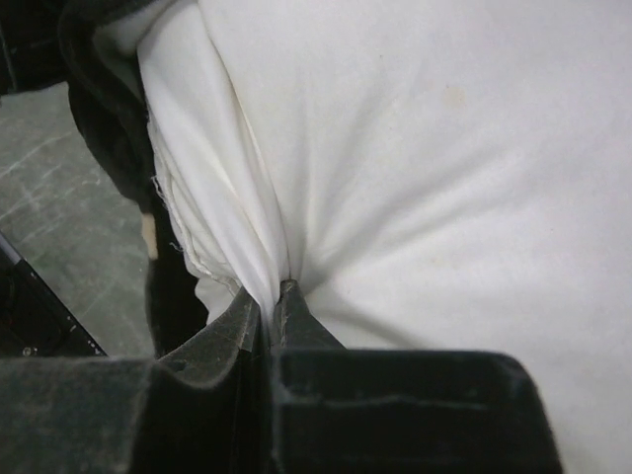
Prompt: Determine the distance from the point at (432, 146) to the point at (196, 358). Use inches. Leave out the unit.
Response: 5.6

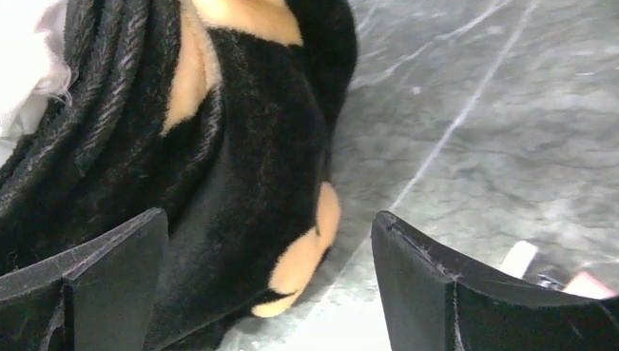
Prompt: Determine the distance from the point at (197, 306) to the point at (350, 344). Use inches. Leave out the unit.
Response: 4.2

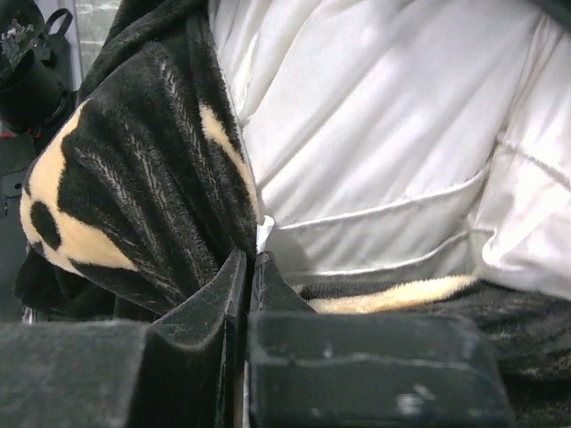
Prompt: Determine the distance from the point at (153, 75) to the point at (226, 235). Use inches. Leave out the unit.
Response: 2.9

